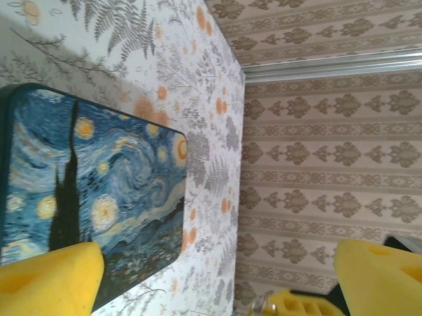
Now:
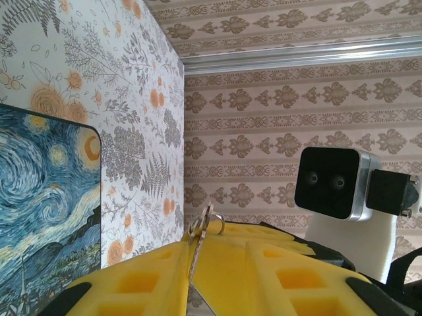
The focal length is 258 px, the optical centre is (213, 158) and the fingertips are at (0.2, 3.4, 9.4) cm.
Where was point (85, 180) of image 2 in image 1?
[176, 174]
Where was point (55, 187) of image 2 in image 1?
[159, 178]
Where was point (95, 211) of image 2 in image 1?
[181, 200]
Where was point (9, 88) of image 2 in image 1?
[122, 101]
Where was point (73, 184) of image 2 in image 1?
[169, 177]
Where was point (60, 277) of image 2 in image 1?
[159, 247]
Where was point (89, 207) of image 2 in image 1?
[177, 196]
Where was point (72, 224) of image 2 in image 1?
[167, 207]
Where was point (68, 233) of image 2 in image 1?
[165, 214]
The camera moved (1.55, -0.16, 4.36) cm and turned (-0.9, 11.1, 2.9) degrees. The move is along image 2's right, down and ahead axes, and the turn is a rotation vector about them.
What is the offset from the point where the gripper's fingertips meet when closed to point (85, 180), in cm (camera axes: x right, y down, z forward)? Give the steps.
Same point in image 1: (176, 174)
Lens distortion: small
Corrected for the turn = (176, 174) rotated by (0.9, -11.1, -2.9) degrees = (124, 174)
Shift in x = 124 - 85 = 39 px
Pixels from centre = 124 - 213 = -89 px
Depth = (focal length · move right - pixels from centre · move ahead) / shift = (258 · 1.55 - (-89) · 4.36) / 39 = (399.9 - (-388.04)) / 39 = 787.94 / 39 = 20.2 cm
Right of the camera = (x - centre x) · depth / focal length = (85 - 213) · 20.2 / 258 = -10.0 cm
Down from the camera = (y - centre y) · depth / focal length = (180 - 158) · 20.2 / 258 = 1.7 cm
From the fingertips = (right, down, depth) - fingertips = (-10.0, 1.7, 20.2) - (0.2, 3.4, 9.4) = (-10.2, -1.7, 10.8) cm
Would closing now pinch that exact spot? no
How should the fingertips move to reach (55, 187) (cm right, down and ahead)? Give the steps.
Same point in image 1: (159, 178)
Lens distortion: small
Corrected for the turn = (159, 178) rotated by (0.9, -11.1, -2.9) degrees = (105, 179)
Shift in x = 105 - 55 = 50 px
Pixels from centre = 105 - 213 = -108 px
Depth = (focal length · move right - pixels from centre · move ahead) / shift = (258 · 1.55 - (-108) · 4.36) / 50 = (399.9 - (-470.88)) / 50 = 870.78 / 50 = 17.4 cm
Right of the camera ≈ -10.8 cm
Down from the camera ≈ 2.0 cm
From the fingertips = (right, down, depth) - fingertips = (-10.8, 2.0, 17.4) - (0.2, 3.4, 9.4) = (-11.0, -1.4, 8.0) cm
Would closing now pinch that exact spot? no
